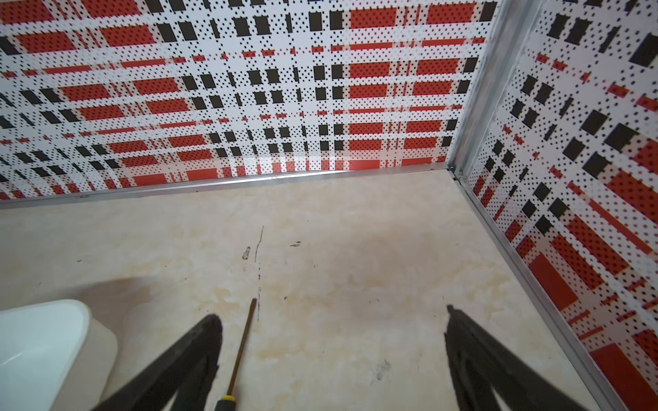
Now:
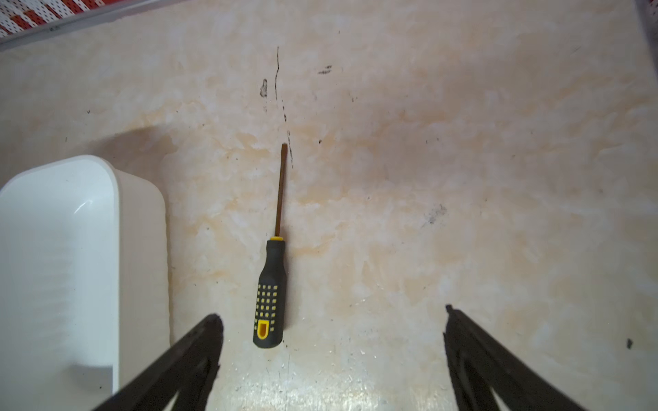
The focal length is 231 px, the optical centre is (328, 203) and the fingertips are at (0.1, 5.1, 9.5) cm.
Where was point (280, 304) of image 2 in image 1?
out of view
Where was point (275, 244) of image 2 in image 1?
[225, 405]
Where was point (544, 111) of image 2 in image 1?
[448, 282]
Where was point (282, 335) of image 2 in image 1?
out of view
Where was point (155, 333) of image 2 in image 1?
out of view
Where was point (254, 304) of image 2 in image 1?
out of view
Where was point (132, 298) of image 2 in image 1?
out of view
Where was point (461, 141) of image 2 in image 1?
[395, 303]
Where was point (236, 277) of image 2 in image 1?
out of view
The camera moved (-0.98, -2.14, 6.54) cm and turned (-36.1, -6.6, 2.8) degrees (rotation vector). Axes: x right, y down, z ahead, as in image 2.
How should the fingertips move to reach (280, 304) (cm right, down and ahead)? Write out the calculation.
Same point in image 1: out of view, so can't triangulate
Depth by eye: about 22.3 cm
Right of the camera: about -4.6 cm
Down from the camera: about 9.1 cm
From the fingertips = (right, down, depth) - fingertips = (-4.6, 9.1, 22.3) - (0.1, 5.1, 9.5) = (-4.7, 4.0, 12.8) cm
If I closed now, would that point be between the fingertips? no
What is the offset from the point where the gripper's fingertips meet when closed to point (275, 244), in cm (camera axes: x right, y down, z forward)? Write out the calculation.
Same point in image 1: (225, 405)
Lens distortion: small, but non-square pixels can throw off triangulation
Depth by eye: about 23.4 cm
Right of the camera: about -5.4 cm
Down from the camera: about 3.9 cm
From the fingertips = (right, down, depth) - fingertips = (-5.4, 3.9, 23.4) - (0.1, 5.1, 9.5) = (-5.5, -1.2, 13.9) cm
If I closed now, would that point be between the fingertips? no
